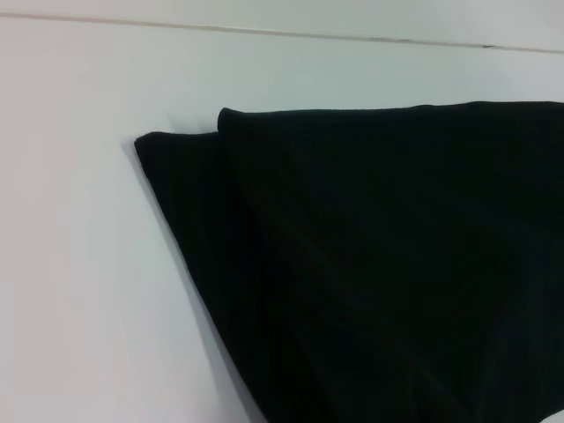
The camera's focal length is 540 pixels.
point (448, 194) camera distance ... 0.333 meters.
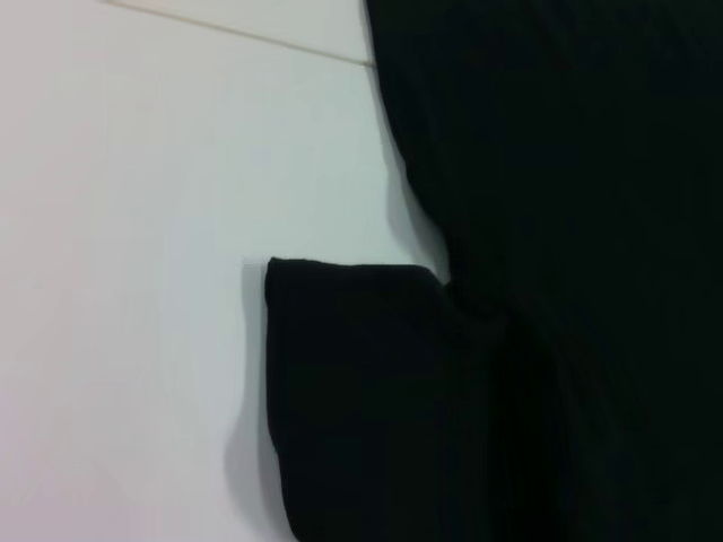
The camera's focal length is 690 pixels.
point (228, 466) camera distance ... 0.206 meters.
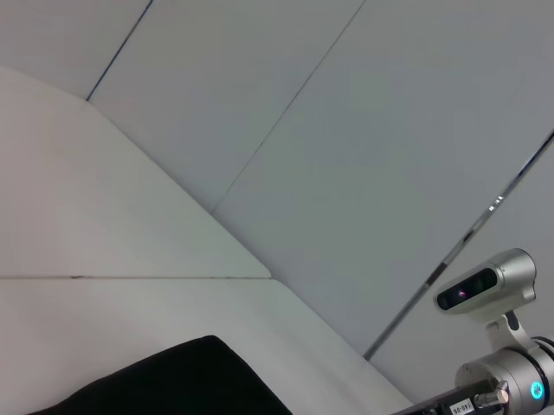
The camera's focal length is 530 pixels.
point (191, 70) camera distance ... 1.029 meters.
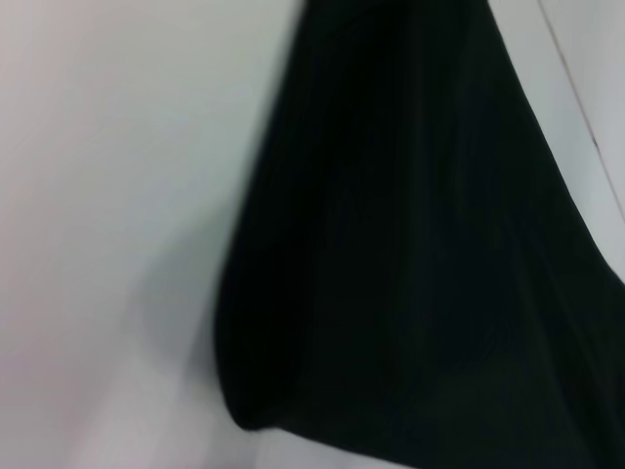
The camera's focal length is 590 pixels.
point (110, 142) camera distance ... 0.143 meters.
